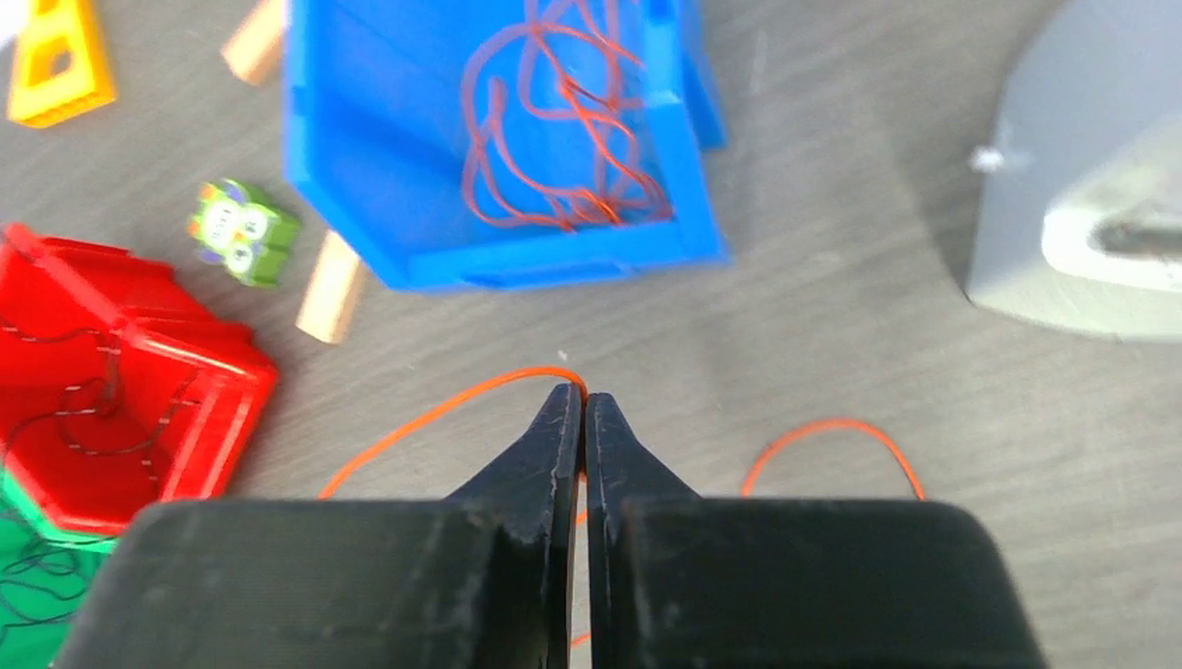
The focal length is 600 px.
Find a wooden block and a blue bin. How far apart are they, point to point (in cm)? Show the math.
Wooden block: pixel (338, 278), depth ≈ 34.4 cm
Blue bin: pixel (379, 52), depth ≈ 26.6 cm
Gap in the image plane ≈ 10.6 cm
Depth gap = 34.4 − 26.6 = 7.8 cm
Straight-line distance = √(gap in the image plane² + depth gap²) = √(10.6² + 7.8²) = 13.2 cm
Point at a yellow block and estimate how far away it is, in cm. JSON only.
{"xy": [63, 84], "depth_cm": 44.4}
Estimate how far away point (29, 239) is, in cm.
34.6
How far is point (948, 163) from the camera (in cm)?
24.7
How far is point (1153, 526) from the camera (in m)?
0.218
